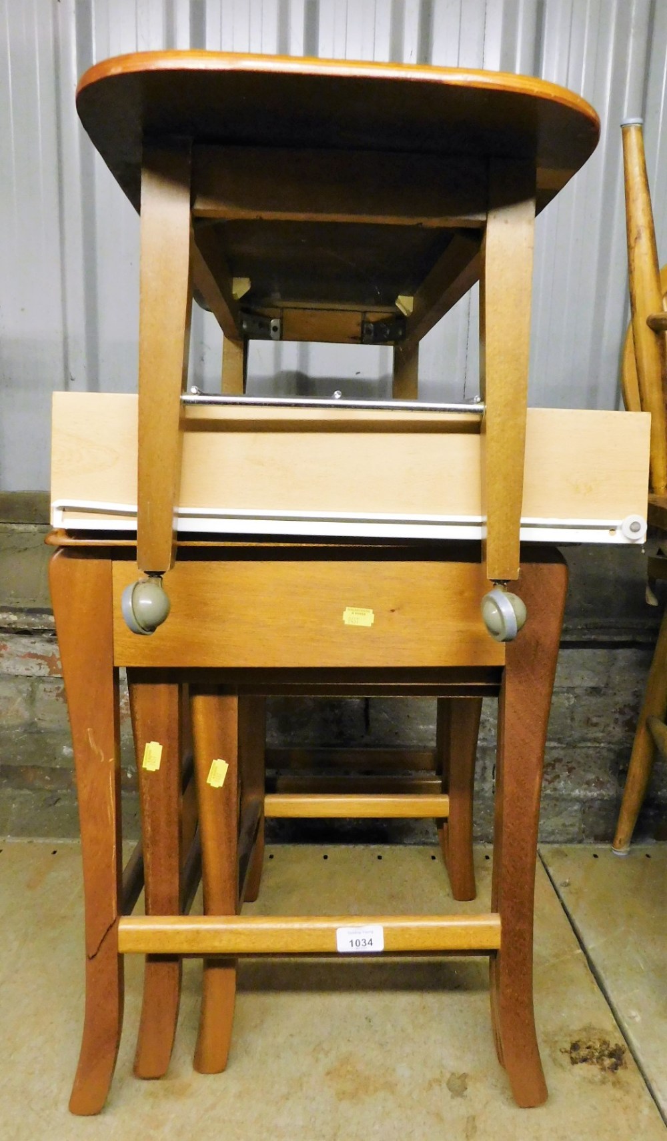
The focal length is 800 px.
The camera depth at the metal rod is 73.7 cm.
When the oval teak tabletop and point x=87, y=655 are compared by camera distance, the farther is point x=87, y=655.
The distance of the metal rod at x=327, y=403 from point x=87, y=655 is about 35.6 cm.
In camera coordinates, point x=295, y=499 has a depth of 75.7 cm.
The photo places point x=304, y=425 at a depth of 74.6 cm.
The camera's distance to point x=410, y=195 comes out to 72.3 cm.
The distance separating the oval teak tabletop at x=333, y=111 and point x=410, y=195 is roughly 10.5 cm.
